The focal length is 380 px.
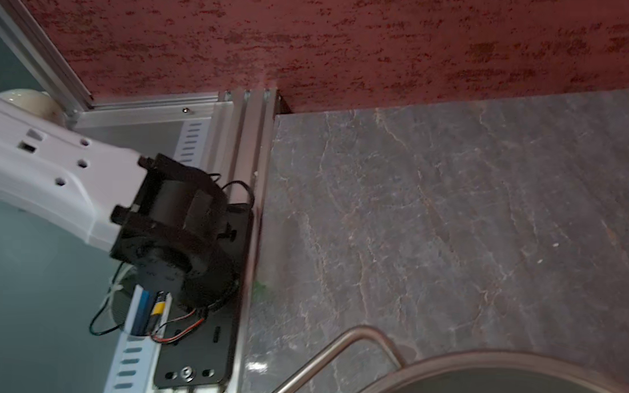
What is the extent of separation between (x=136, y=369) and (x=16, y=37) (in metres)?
0.43

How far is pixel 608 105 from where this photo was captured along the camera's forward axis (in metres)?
0.49

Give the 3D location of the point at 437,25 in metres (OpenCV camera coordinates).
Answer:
(0.172, -0.215, 0.529)

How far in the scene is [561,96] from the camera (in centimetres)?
51.5

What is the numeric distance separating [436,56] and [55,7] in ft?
1.62

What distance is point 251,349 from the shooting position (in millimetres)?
384

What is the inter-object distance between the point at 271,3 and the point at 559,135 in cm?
40.7

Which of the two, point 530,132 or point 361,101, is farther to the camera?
point 361,101

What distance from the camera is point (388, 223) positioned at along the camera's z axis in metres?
0.44

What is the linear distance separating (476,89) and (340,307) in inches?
15.99

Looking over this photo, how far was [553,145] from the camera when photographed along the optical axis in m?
0.47

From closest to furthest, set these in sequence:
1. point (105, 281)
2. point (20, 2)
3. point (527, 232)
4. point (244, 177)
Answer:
point (527, 232) < point (105, 281) < point (244, 177) < point (20, 2)

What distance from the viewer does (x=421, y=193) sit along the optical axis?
459mm

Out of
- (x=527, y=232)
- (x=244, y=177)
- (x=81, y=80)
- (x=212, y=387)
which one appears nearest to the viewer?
(x=212, y=387)

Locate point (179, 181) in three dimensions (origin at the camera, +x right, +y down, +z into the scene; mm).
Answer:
(-102, -9, 330)

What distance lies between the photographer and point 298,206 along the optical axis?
48.1 centimetres

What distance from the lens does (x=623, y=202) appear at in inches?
15.72

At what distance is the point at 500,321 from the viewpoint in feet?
1.14

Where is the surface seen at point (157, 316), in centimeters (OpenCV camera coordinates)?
(-15.8, 11.8, 42.1)

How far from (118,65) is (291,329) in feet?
1.47

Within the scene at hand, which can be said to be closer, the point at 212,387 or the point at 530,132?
the point at 212,387

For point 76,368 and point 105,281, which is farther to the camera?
point 105,281

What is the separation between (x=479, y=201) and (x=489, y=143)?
9.4cm
